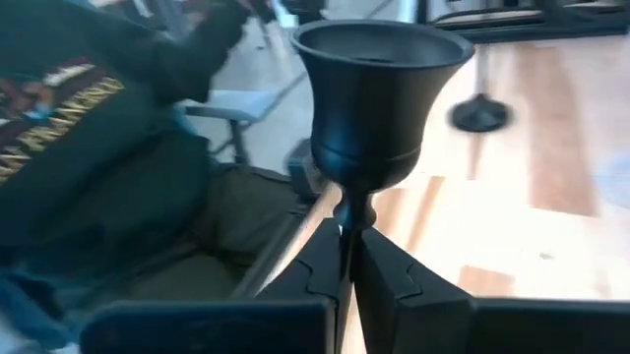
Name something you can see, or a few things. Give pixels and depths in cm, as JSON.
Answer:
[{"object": "black candle stick holder", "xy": [379, 88], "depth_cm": 6.6}, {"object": "dark sweater", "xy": [89, 147], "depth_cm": 45.2}]

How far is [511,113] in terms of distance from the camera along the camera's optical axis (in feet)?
1.26

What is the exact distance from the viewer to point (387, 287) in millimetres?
63

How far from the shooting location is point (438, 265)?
9.82 inches

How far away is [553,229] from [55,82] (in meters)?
0.60

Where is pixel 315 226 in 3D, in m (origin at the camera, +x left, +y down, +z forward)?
(0.002, 0.045, 0.309)

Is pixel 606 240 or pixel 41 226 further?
pixel 41 226

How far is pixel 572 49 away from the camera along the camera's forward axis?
474mm

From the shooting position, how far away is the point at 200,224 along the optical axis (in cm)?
55.8

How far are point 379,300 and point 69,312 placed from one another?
0.66 m

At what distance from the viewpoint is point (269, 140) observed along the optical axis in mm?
2035

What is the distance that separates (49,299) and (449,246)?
65.0 centimetres

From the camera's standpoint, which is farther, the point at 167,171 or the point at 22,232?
the point at 167,171

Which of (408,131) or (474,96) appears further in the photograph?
(474,96)

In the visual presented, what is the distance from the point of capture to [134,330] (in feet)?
0.11

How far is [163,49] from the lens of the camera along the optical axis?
0.55 m

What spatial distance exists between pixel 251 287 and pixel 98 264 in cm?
35.9

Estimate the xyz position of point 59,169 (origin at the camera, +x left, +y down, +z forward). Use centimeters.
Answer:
(34.8, -1.4, 42.8)
